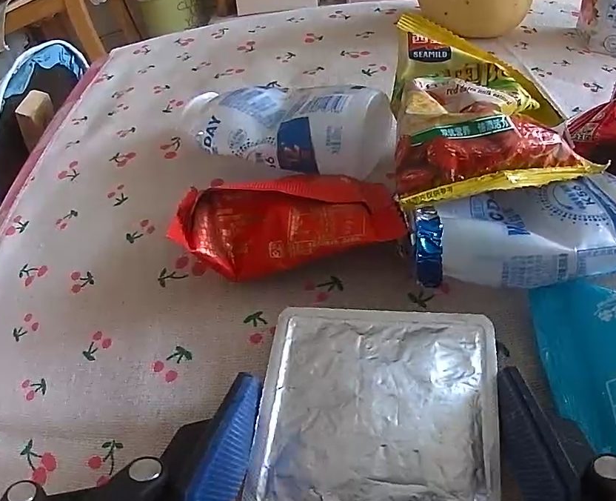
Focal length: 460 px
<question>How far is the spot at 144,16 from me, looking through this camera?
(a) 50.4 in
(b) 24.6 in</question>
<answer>a</answer>
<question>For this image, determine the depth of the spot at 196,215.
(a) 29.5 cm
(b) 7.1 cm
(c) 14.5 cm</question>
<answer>c</answer>
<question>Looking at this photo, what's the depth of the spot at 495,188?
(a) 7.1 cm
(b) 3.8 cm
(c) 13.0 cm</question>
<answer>c</answer>
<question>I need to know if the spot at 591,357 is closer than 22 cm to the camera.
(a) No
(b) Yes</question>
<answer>b</answer>
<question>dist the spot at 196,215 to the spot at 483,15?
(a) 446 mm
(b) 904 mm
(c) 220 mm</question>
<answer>c</answer>
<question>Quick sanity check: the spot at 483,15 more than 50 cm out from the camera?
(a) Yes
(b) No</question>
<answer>b</answer>
